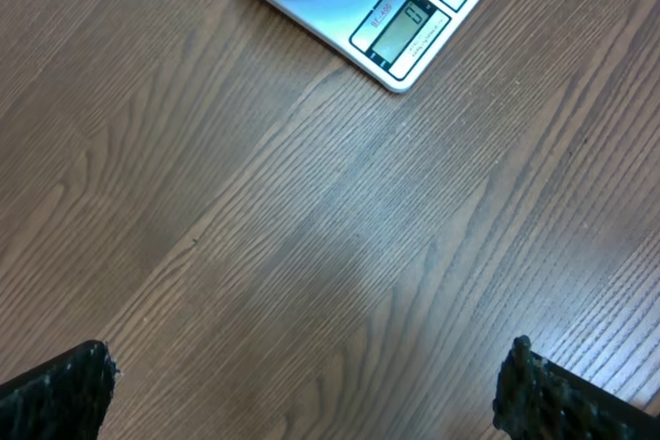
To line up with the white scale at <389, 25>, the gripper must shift right.
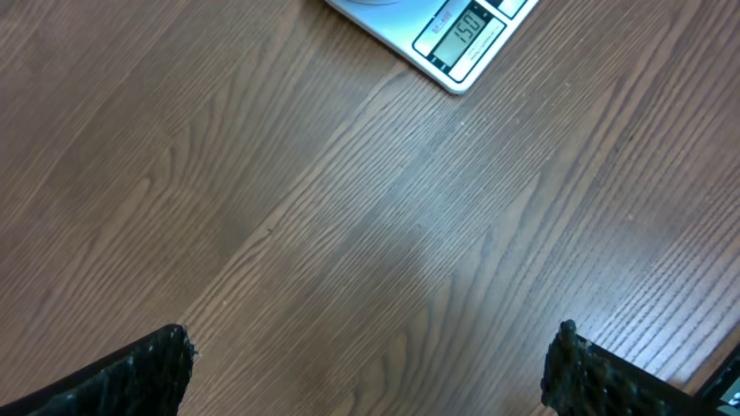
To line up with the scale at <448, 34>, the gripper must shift right.
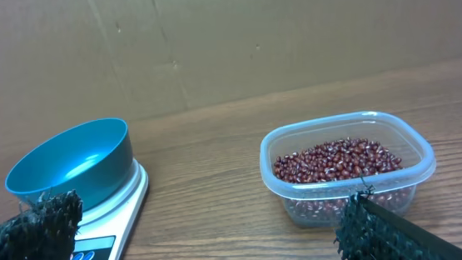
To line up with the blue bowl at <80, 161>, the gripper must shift left.
